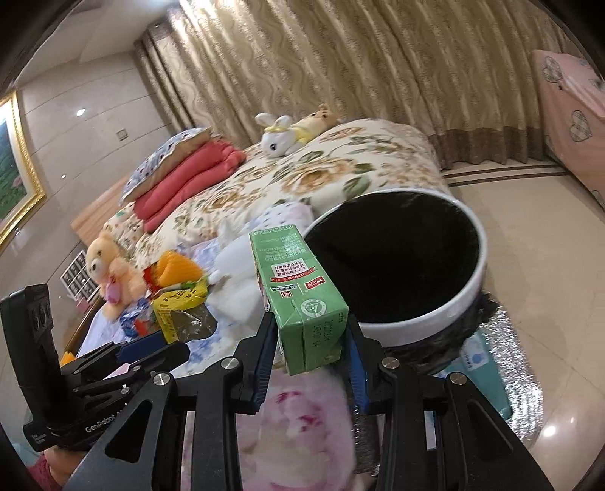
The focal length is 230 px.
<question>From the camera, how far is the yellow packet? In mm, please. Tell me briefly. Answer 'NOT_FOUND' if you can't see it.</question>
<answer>Estimated at 154 millimetres.</answer>
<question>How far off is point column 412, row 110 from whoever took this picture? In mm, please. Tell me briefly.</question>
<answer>Looks like 1089 millimetres.</answer>
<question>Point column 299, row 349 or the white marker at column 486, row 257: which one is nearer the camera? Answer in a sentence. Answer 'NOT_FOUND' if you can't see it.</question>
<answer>NOT_FOUND</answer>
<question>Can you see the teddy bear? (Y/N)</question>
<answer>Y.</answer>
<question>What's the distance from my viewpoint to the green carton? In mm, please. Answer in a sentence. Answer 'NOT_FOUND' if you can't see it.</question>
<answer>I'd say 102 millimetres.</answer>
